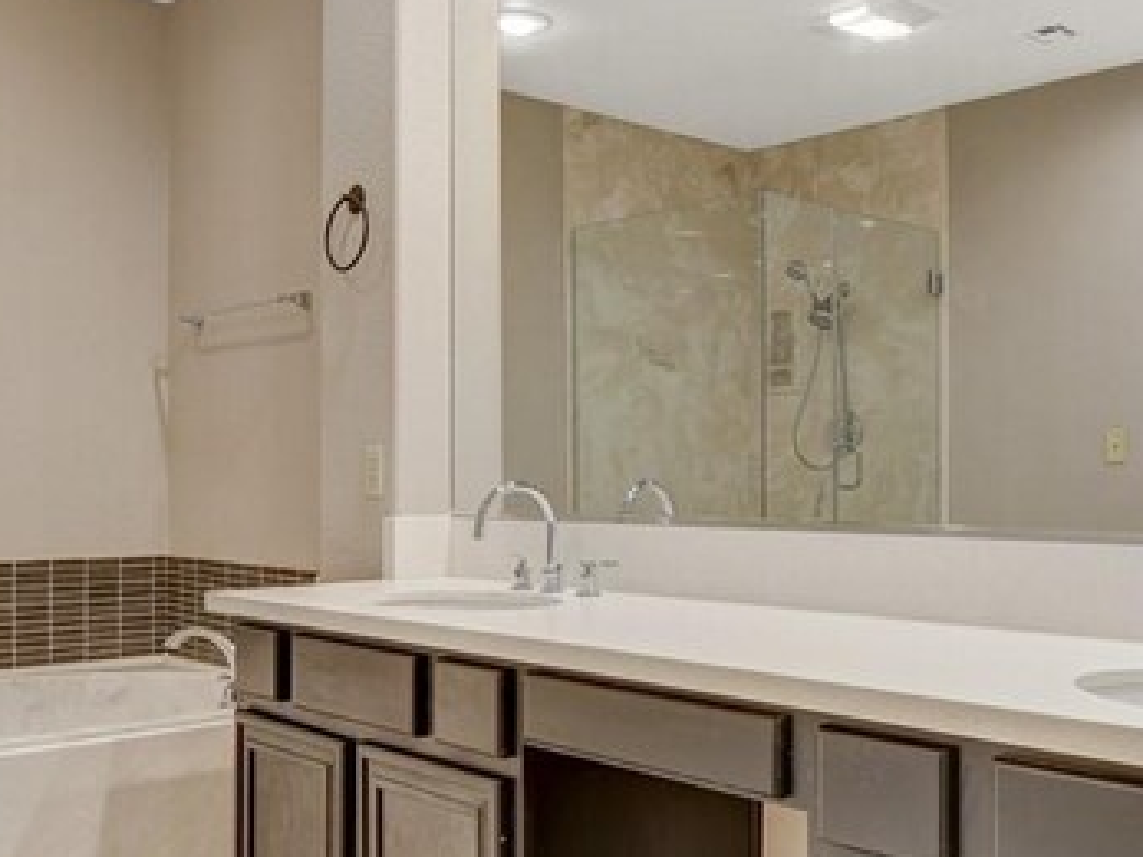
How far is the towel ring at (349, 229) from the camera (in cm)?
305.5
